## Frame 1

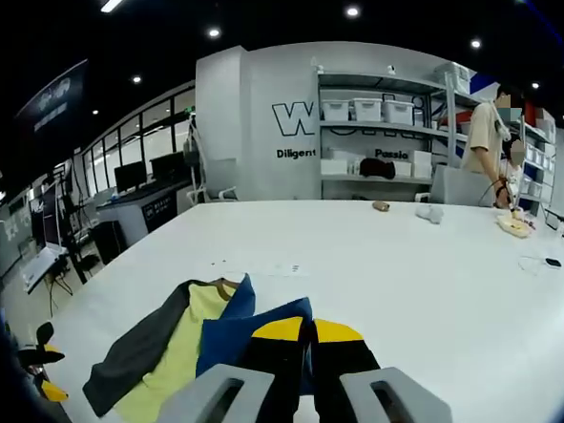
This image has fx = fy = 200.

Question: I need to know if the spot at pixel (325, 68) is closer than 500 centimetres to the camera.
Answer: yes

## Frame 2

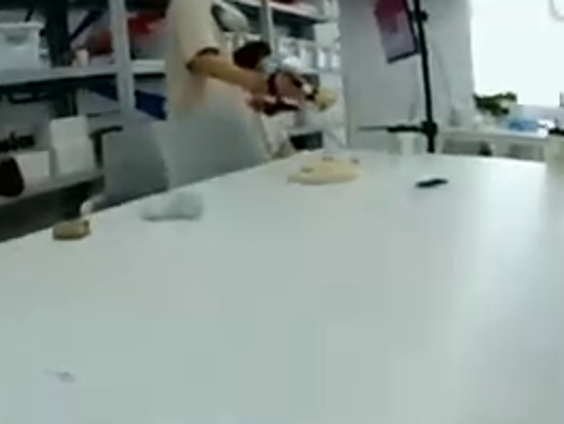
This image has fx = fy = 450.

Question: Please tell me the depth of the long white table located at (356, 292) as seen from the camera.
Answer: The long white table located at (356, 292) appears at a camera distance of 54 centimetres.

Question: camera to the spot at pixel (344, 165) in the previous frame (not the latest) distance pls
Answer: From where the picture was taken, the spot at pixel (344, 165) in the previous frame (not the latest) is about 191 centimetres away.

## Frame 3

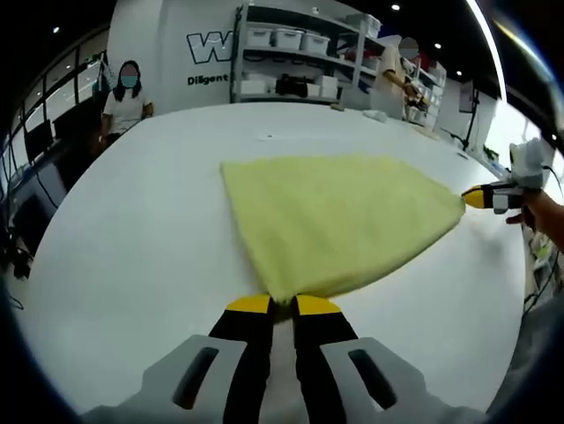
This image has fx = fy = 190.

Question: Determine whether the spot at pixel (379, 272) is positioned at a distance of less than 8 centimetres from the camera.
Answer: no

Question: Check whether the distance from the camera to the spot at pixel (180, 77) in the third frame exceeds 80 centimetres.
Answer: yes

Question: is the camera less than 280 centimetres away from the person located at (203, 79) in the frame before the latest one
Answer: yes

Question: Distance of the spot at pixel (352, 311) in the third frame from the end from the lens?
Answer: The depth of the spot at pixel (352, 311) in the third frame from the end is 32 centimetres.

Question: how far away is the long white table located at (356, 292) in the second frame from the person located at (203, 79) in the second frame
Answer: The long white table located at (356, 292) in the second frame lies at a distance from the person located at (203, 79) in the second frame of about 116 centimetres.

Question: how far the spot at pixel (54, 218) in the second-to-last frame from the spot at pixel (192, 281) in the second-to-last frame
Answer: Straight-line distance, the spot at pixel (54, 218) in the second-to-last frame to the spot at pixel (192, 281) in the second-to-last frame: 224 centimetres.

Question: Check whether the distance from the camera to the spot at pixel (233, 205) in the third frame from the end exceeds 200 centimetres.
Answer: no

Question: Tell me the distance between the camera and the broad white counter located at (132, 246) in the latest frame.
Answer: The broad white counter located at (132, 246) in the latest frame is at a depth of 14 centimetres.

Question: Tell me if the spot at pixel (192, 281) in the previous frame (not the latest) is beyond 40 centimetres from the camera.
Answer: yes

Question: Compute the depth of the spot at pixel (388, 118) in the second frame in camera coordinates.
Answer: By my estimate, the spot at pixel (388, 118) in the second frame is 520 centimetres from the camera.

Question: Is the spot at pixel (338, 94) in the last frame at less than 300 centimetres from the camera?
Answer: yes

